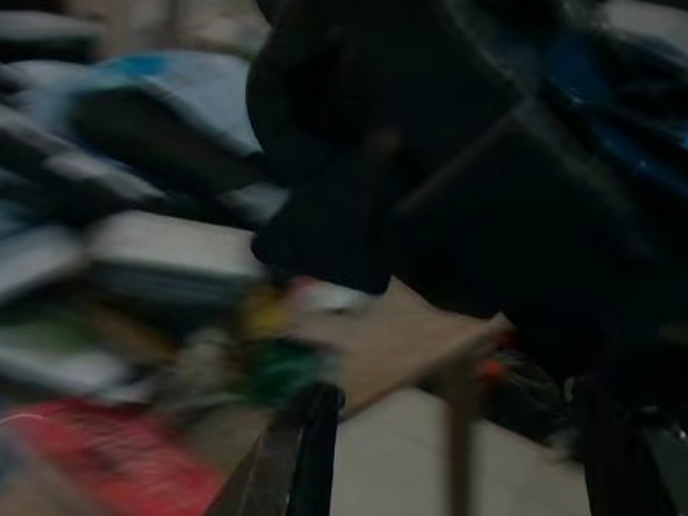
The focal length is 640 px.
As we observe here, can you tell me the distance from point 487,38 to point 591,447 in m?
0.063

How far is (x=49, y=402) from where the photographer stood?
258 millimetres

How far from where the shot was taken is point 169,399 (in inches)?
10.95

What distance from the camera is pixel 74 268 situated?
0.273m

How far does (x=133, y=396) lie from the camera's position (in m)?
0.264

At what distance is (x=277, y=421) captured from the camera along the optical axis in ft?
0.289

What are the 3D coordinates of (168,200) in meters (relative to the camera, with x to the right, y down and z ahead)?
(-0.079, -0.025, 0.295)

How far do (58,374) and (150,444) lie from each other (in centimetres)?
4.6

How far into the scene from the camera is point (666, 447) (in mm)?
77

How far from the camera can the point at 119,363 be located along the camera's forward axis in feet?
0.872

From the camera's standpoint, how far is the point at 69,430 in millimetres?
256

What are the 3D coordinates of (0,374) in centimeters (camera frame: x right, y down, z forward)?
(-13.4, 4.6, 25.5)

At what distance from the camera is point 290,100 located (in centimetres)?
12.8

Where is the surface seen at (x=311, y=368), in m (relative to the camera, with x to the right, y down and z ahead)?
(-0.016, 0.057, 0.326)

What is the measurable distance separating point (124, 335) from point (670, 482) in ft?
0.797
